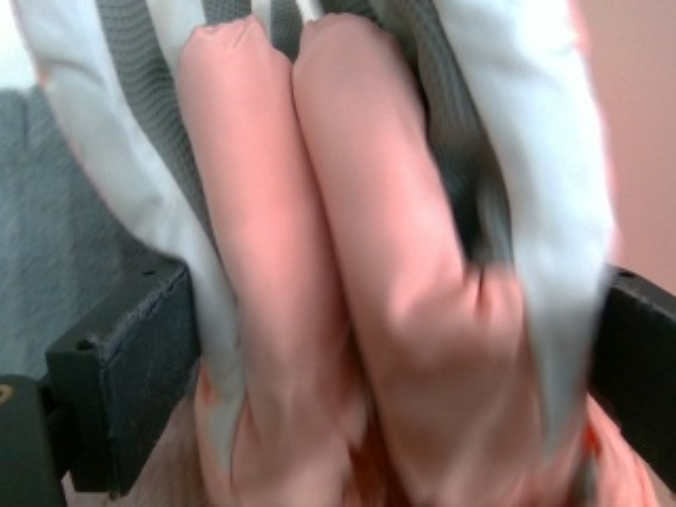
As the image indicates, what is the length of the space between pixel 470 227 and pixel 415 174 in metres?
0.015

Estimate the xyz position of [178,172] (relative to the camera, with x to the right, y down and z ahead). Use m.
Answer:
(-0.029, -0.015, 0.084)

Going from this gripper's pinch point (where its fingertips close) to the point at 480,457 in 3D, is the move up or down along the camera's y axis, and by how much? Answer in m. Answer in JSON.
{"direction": "down", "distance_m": 0.028}

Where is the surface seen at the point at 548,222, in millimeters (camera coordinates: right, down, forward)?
(33, -5, 72)

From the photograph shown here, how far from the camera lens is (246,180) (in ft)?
0.249

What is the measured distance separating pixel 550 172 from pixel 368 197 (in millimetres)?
28

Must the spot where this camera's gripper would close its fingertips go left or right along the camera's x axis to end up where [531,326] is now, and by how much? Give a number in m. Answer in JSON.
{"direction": "right", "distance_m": 0.021}

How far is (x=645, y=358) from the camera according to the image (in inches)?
2.86

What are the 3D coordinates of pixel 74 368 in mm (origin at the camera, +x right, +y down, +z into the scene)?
(-35, 15, 61)

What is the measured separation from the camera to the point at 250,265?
0.077 m

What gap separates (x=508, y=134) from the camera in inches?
2.73

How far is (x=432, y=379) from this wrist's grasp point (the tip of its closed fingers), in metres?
0.041

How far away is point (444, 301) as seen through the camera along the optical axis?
71mm

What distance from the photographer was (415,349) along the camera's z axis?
7.2 cm

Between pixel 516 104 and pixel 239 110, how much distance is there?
4.3cm

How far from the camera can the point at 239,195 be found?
0.076 meters

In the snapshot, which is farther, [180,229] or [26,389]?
[180,229]

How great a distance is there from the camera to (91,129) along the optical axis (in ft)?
0.260

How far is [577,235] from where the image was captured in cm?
7.2

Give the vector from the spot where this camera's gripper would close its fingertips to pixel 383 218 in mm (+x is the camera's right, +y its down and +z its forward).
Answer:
(-3, -12, -42)

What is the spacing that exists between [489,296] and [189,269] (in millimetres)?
53
